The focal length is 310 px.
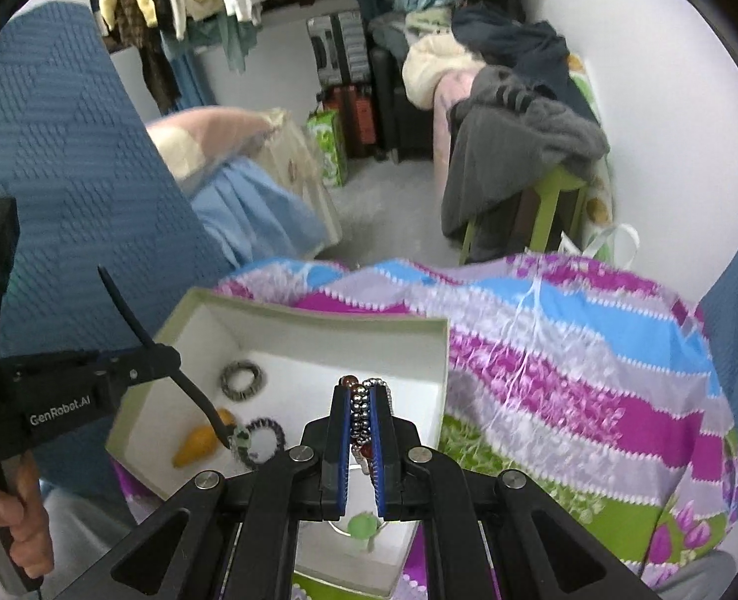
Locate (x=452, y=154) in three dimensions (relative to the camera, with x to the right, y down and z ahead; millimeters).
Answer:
(231, -398, 743)

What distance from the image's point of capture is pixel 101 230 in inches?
7.66

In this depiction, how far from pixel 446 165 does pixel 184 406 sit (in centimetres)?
104.2

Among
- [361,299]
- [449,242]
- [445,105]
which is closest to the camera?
[361,299]

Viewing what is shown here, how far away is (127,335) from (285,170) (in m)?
0.50

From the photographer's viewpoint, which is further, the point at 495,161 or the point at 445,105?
the point at 445,105

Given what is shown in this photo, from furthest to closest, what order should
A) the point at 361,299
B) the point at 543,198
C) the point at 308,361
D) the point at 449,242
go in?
the point at 449,242 → the point at 543,198 → the point at 361,299 → the point at 308,361

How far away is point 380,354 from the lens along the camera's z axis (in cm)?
24.8

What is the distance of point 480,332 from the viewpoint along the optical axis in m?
0.30

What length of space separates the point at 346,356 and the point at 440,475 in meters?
0.21

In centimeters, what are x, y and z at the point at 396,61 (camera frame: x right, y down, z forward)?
(13.4, -105.5, 103.8)

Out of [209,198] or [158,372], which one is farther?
[209,198]

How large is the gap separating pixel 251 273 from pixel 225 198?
0.17 meters

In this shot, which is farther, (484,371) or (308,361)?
(308,361)

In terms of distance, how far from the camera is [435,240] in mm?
1040

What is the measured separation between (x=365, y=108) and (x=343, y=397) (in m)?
1.54

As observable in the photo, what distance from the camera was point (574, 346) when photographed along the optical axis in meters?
0.28

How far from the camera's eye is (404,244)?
105.0 centimetres

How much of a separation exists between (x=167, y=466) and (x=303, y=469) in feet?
0.86

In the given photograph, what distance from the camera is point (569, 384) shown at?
0.26 m

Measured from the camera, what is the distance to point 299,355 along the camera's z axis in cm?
30.0

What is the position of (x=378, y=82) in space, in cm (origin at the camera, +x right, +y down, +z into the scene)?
(5.3, -99.1, 112.8)

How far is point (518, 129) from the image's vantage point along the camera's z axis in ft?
1.64
